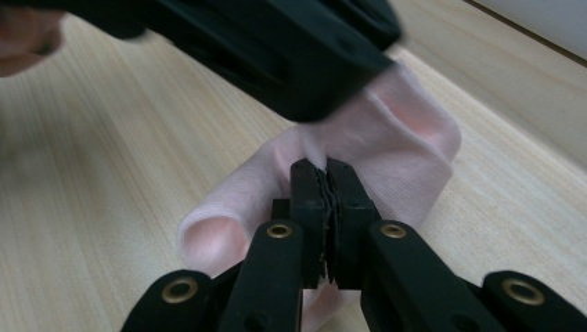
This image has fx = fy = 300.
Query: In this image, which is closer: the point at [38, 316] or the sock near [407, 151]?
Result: Pretty sure it's the sock near [407, 151].
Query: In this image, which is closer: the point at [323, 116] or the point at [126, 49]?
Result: Pretty sure it's the point at [323, 116].
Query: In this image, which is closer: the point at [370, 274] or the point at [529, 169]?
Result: Pretty sure it's the point at [370, 274].
